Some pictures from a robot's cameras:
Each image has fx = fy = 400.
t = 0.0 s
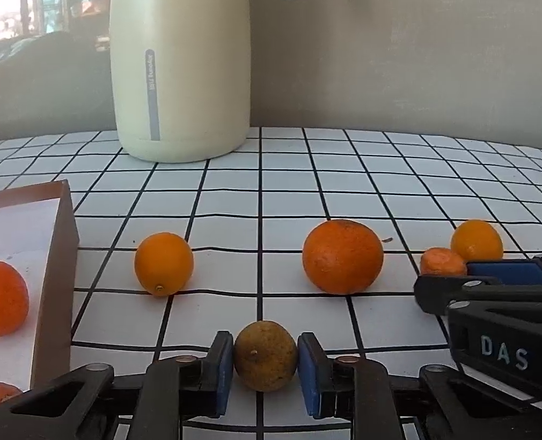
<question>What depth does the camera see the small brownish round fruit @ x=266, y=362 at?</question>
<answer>137 mm</answer>
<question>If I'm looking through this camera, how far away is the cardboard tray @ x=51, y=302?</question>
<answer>150 mm</answer>
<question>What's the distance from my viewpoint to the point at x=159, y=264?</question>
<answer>196 mm</answer>
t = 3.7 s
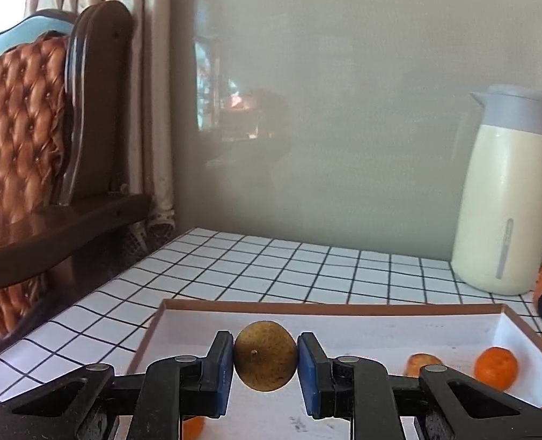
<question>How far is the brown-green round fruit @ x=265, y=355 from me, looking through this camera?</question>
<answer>128 mm</answer>
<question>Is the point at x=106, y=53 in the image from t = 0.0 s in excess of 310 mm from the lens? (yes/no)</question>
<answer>yes</answer>
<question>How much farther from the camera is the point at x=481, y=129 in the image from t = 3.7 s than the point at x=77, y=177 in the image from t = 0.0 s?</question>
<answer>136 mm</answer>
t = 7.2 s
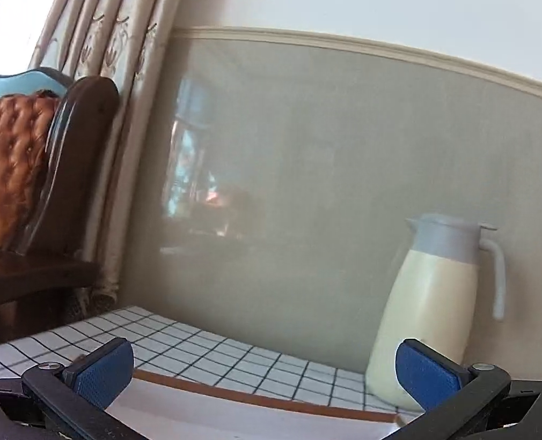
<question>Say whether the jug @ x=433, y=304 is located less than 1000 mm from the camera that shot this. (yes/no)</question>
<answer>yes</answer>
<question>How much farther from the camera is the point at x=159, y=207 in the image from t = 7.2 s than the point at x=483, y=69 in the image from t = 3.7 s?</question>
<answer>219 mm</answer>
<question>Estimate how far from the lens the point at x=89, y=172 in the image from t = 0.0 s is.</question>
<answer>345 mm</answer>
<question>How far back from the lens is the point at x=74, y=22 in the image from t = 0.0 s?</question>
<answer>412 mm</answer>
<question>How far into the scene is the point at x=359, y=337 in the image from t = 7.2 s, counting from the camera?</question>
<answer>654 mm</answer>
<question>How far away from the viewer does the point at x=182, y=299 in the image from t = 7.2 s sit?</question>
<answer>731 mm</answer>
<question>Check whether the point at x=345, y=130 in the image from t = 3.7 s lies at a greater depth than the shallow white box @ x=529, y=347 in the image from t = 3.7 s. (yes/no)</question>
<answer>yes</answer>
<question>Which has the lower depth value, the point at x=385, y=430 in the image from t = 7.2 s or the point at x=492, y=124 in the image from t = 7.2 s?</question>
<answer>the point at x=385, y=430 in the image from t = 7.2 s</answer>
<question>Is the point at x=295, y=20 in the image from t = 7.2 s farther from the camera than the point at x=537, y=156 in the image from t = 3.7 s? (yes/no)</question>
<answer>yes</answer>
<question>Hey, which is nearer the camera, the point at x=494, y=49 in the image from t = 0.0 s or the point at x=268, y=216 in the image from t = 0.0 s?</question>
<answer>the point at x=268, y=216 in the image from t = 0.0 s</answer>
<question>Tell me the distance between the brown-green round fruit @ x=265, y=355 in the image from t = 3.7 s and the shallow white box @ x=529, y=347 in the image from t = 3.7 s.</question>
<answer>293 mm</answer>
